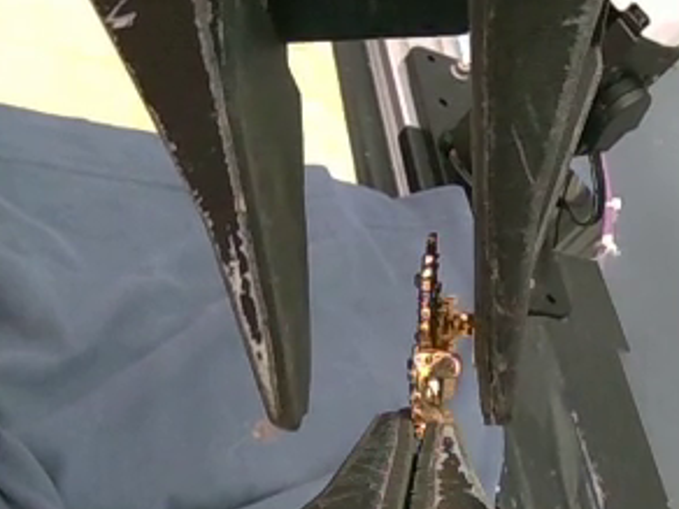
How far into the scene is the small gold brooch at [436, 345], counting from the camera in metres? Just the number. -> 0.151
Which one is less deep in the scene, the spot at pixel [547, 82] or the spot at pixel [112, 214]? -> spot at pixel [547, 82]
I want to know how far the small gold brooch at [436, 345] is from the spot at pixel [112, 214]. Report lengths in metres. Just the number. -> 0.274
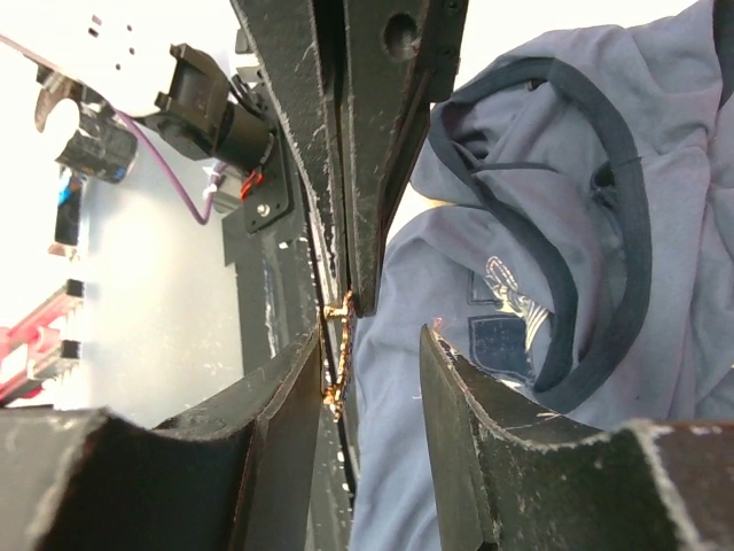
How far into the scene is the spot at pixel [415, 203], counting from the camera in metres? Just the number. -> 0.385
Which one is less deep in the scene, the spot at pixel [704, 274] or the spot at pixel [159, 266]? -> spot at pixel [704, 274]
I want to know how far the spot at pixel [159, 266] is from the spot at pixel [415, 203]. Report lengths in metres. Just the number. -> 0.408
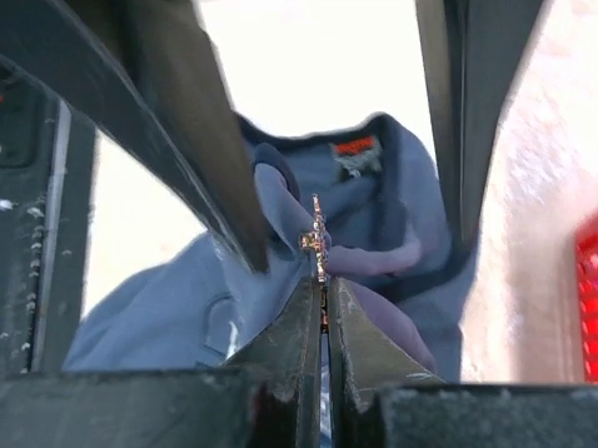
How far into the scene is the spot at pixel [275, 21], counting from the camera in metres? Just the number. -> 0.438
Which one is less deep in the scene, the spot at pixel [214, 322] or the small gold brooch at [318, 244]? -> small gold brooch at [318, 244]
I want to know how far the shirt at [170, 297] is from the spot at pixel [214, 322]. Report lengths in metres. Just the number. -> 0.036
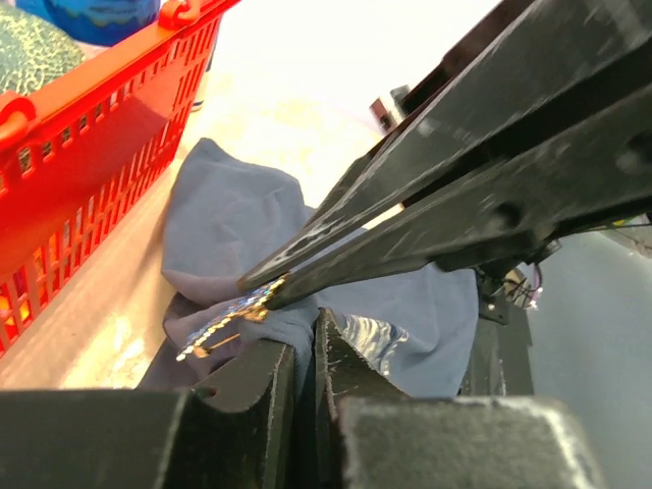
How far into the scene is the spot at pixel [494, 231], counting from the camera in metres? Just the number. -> 0.107
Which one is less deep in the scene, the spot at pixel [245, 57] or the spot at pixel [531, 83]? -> spot at pixel [531, 83]
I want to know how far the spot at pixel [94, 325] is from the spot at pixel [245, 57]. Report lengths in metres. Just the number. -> 0.599
